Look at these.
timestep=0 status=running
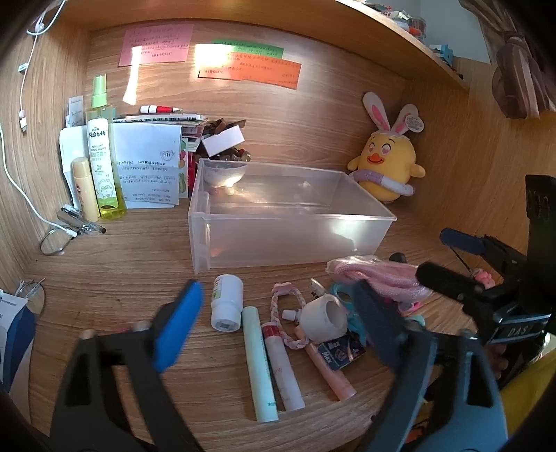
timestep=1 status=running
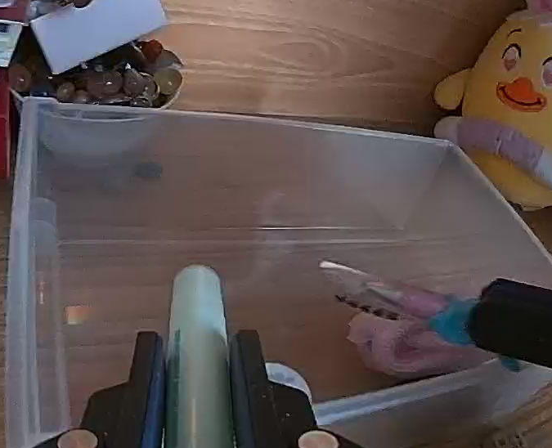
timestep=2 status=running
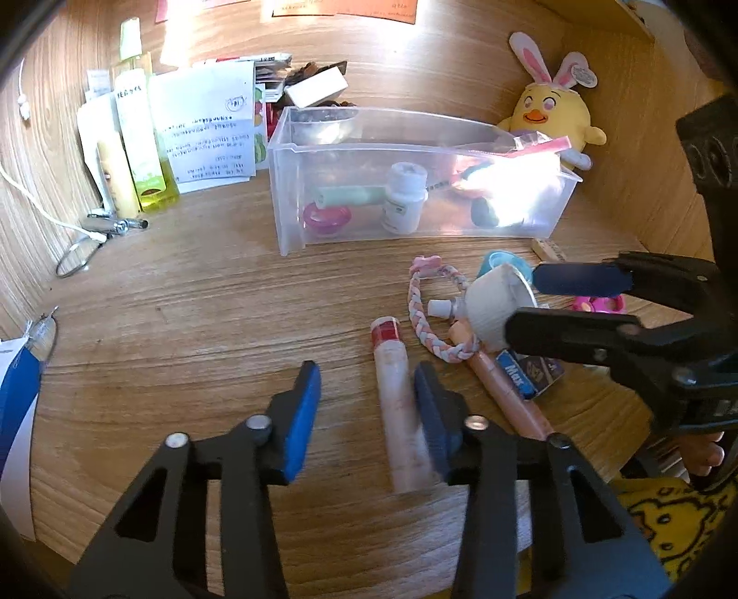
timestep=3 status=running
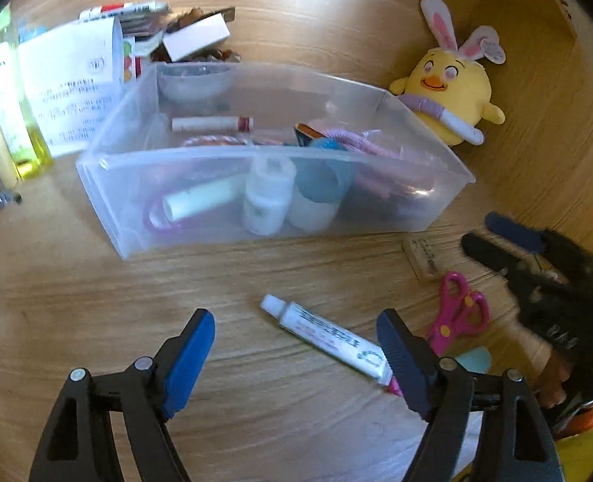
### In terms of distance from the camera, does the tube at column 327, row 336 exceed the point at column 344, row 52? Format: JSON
{"value": false}

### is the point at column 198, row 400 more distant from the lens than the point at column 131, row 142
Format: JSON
{"value": false}

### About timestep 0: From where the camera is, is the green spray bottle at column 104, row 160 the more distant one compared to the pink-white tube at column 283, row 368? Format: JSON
{"value": true}

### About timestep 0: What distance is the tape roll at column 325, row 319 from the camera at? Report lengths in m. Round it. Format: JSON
{"value_m": 0.15}

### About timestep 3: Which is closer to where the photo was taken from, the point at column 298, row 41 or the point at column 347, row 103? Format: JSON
{"value": "point at column 347, row 103"}

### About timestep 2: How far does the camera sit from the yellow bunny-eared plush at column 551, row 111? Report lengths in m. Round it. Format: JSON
{"value_m": 0.30}

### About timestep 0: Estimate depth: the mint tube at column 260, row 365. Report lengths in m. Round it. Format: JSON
{"value_m": 0.14}

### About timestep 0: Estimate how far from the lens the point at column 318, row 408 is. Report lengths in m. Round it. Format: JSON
{"value_m": 0.12}

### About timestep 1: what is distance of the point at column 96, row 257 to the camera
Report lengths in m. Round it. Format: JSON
{"value_m": 0.24}

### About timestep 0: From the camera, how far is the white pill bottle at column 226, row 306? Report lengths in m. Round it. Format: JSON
{"value_m": 0.17}

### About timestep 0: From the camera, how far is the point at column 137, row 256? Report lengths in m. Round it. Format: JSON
{"value_m": 0.22}

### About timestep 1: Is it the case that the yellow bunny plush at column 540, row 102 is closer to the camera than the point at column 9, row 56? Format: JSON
{"value": false}

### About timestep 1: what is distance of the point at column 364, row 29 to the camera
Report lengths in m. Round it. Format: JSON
{"value_m": 0.40}

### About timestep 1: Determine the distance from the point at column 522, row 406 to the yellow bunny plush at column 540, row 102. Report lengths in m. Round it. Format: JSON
{"value_m": 0.24}

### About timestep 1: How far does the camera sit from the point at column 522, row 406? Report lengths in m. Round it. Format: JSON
{"value_m": 0.26}

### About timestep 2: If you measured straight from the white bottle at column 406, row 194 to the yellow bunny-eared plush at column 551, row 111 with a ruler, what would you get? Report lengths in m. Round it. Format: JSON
{"value_m": 0.36}

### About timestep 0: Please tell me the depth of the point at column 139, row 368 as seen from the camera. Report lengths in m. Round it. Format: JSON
{"value_m": 0.05}

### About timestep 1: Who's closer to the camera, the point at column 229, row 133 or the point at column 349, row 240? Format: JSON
{"value": "point at column 229, row 133"}

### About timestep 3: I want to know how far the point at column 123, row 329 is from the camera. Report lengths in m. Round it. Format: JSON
{"value_m": 0.11}

